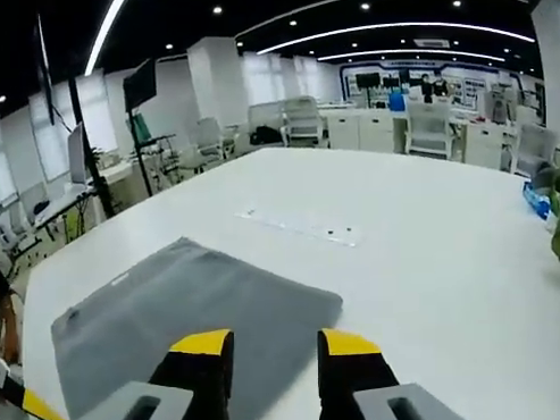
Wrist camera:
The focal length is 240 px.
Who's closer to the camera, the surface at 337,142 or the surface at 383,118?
The surface at 383,118.
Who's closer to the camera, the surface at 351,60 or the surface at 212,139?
The surface at 212,139.
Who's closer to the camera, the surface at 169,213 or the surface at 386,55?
The surface at 169,213.
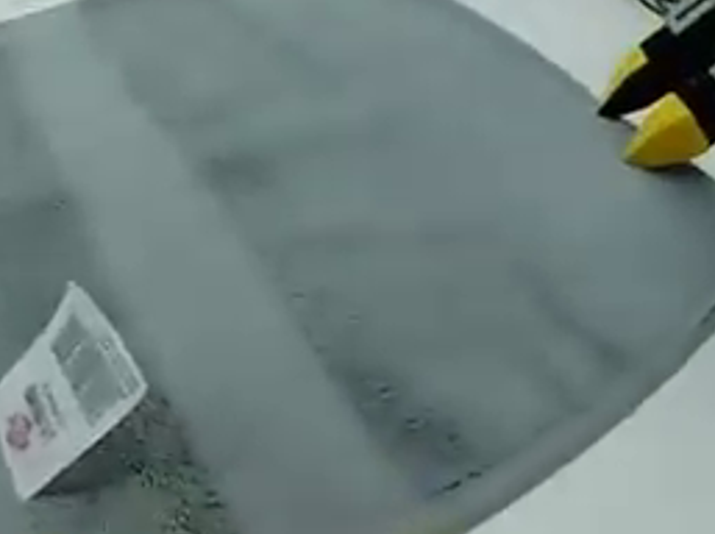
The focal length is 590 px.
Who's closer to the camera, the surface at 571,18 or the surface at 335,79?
The surface at 335,79.
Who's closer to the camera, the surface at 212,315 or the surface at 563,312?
The surface at 212,315.
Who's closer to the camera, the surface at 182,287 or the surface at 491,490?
The surface at 491,490.
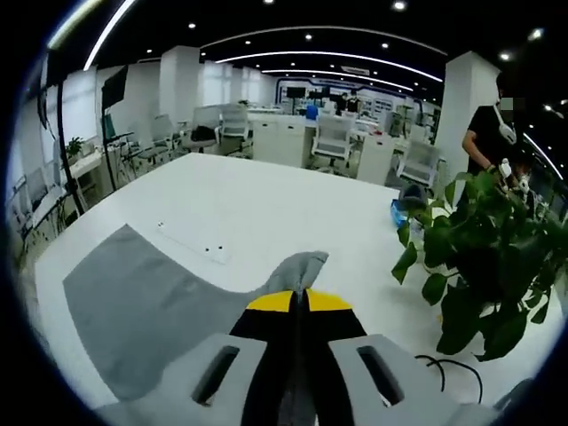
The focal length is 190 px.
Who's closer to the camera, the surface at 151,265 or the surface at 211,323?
The surface at 211,323.
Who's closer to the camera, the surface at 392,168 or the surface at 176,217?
The surface at 176,217.
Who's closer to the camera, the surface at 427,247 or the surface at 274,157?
The surface at 427,247.
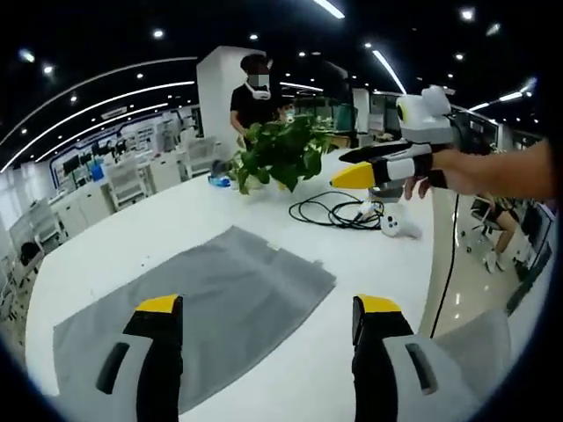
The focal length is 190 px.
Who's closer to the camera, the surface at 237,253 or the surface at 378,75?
The surface at 237,253.
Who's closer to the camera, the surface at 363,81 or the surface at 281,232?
The surface at 281,232.
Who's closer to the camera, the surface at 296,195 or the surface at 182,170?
The surface at 296,195.
